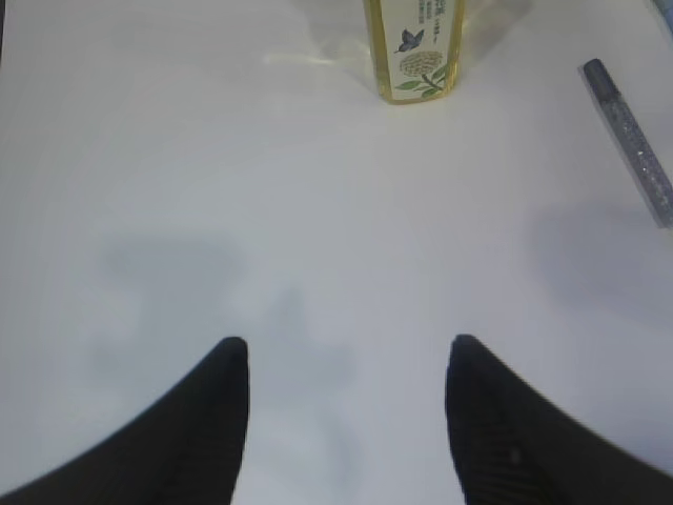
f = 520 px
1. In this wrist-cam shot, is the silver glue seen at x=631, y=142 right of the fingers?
Yes
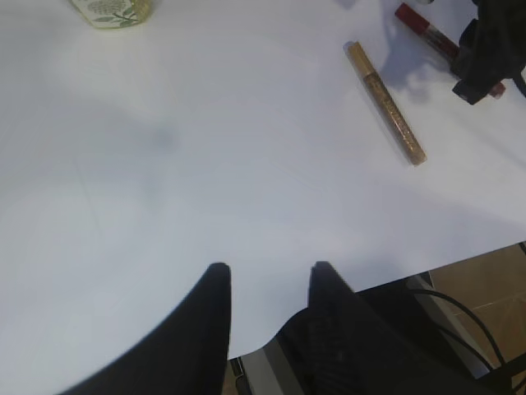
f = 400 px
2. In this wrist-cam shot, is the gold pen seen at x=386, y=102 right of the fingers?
Yes
